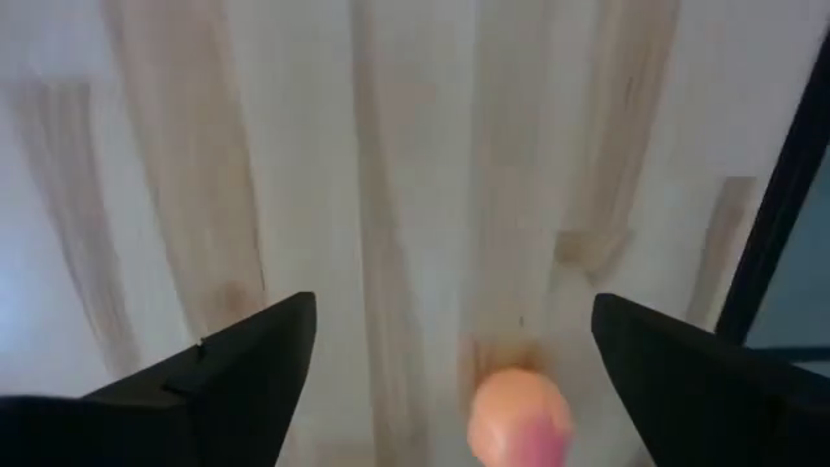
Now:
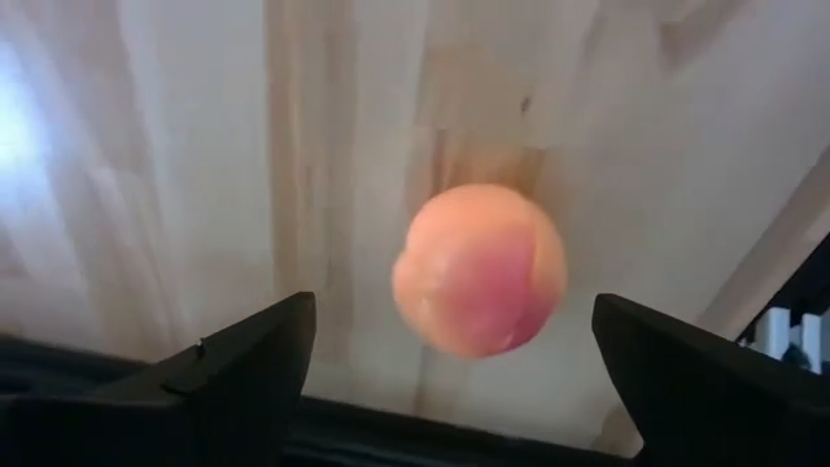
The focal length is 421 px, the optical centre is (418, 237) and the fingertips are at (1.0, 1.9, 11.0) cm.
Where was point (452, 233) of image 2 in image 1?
[502, 415]
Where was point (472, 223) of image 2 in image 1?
[510, 406]
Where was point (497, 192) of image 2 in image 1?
[519, 377]
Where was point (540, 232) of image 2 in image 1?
[551, 400]
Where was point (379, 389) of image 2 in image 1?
out of view
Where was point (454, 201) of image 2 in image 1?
[495, 389]
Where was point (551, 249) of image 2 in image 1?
[560, 407]
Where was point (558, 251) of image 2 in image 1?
[564, 406]
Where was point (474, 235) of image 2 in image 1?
[515, 414]
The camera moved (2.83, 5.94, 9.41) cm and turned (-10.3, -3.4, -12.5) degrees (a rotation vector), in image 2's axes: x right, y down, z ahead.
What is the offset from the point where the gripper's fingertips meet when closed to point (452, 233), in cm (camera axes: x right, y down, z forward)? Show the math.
Same point in image 1: (502, 415)
Lens distortion: small
With the camera's turn undone = (502, 415) rotated by (10.3, 3.4, 12.5) degrees = (492, 349)
Shift in y = 349 - 233 = 116 px
Pixels from centre = 349 - 237 = 112 px
Depth = (focal length * move down - pixels from centre * move ahead) / shift = (421 * 5.94 - 112 * 9.41) / 116 = (2500.74 - 1053.92) / 116 = 1446.82 / 116 = 12.5 cm
Right of the camera = (x - centre x) * depth / focal length = (452 - 418) * 12.5 / 421 = 1.0 cm
Down from the camera = (y - centre y) * depth / focal length = (233 - 237) * 12.5 / 421 = -0.1 cm
From the fingertips = (right, down, depth) - fingertips = (1.0, -0.1, 12.5) - (1.0, 1.9, 11.0) = (0.0, -2.0, 1.5) cm
Between the fingers? no
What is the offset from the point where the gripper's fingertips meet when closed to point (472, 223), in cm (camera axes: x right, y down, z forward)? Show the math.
Same point in image 1: (510, 406)
Lens distortion: small
With the camera's turn undone = (510, 406) rotated by (10.3, 3.4, 12.5) degrees = (501, 343)
Shift in y = 343 - 223 = 120 px
Pixels from centre = 343 - 237 = 106 px
Depth = (focal length * move down - pixels from centre * move ahead) / shift = (421 * 5.94 - 106 * 9.41) / 120 = (2500.74 - 997.46) / 120 = 1503.28 / 120 = 12.5 cm
Right of the camera = (x - centre x) * depth / focal length = (472 - 418) * 12.5 / 421 = 1.6 cm
Down from the camera = (y - centre y) * depth / focal length = (223 - 237) * 12.5 / 421 = -0.4 cm
From the fingertips = (right, down, depth) - fingertips = (1.6, -0.4, 12.5) - (1.0, 1.9, 11.0) = (0.6, -2.3, 1.5) cm
Between the fingers? no
